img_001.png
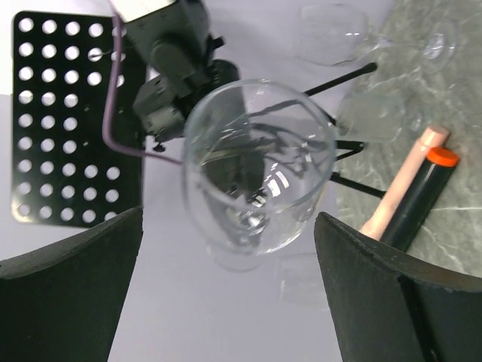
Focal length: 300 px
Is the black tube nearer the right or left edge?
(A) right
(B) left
(A)
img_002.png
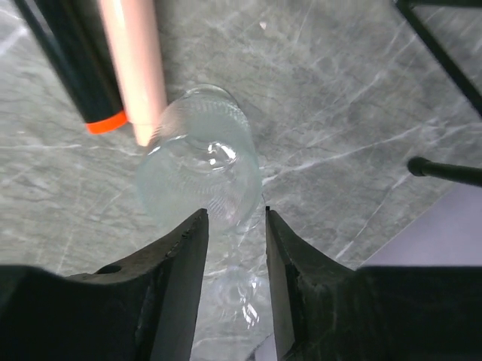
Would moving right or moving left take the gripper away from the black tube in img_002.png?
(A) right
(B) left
(A)
